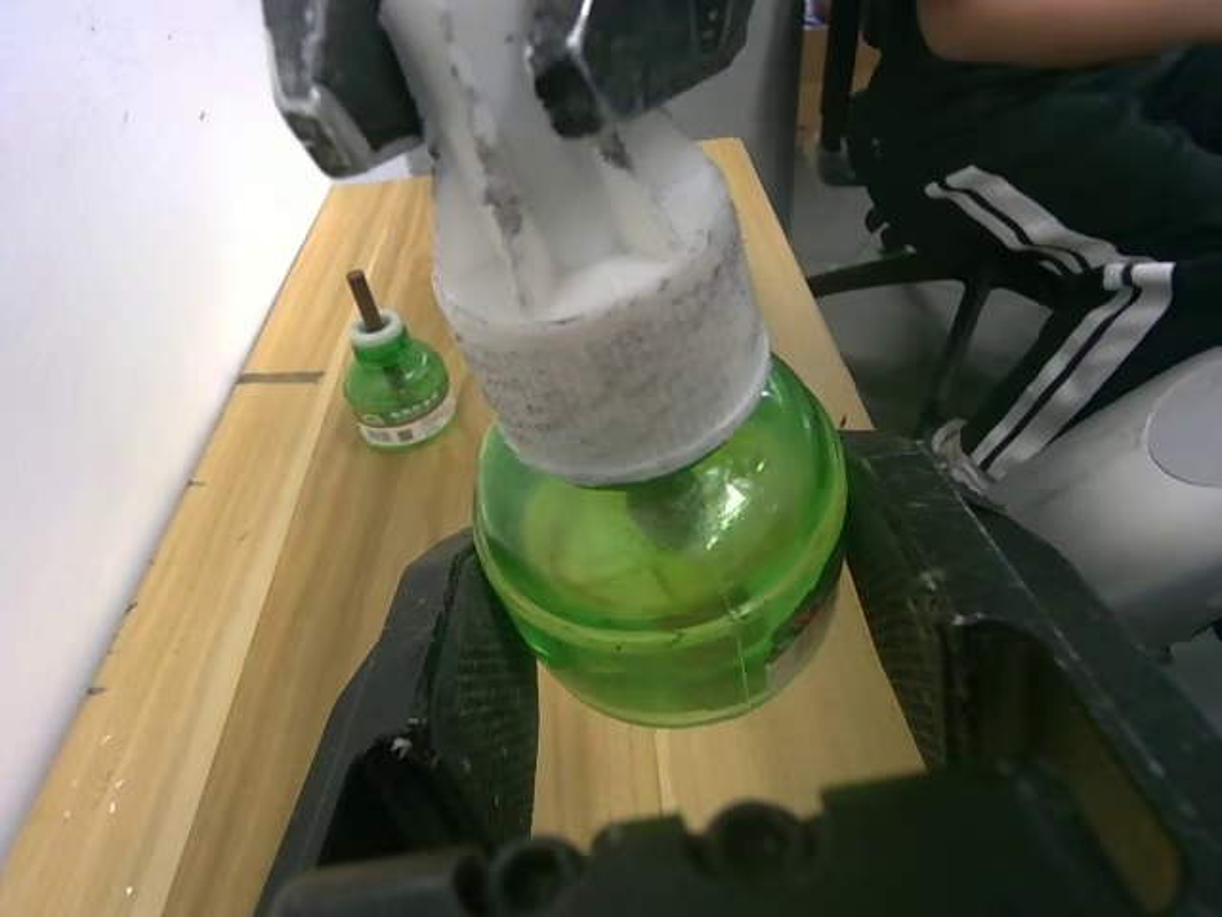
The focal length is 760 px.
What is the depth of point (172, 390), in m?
0.335
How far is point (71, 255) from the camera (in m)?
0.280
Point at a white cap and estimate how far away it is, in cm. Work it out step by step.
Pixel: (592, 281)
Endpoints: (435, 261), (721, 185)
Apparent size = sqrt((721 - 435)^2 + (261 - 185)^2) = 296 px
True size: about 2.4 cm
Depth = focal length * true size / apparent size = 760 * 2.4 / 296 = 6.2 cm
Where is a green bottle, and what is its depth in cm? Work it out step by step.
Pixel: (673, 597)
Endpoints: (502, 600), (843, 514)
Apparent size = sqrt((843 - 502)^2 + (600 - 514)^2) = 352 px
True size: about 3.7 cm
Depth = focal length * true size / apparent size = 760 * 3.7 / 352 = 8.0 cm
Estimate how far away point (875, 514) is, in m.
0.076
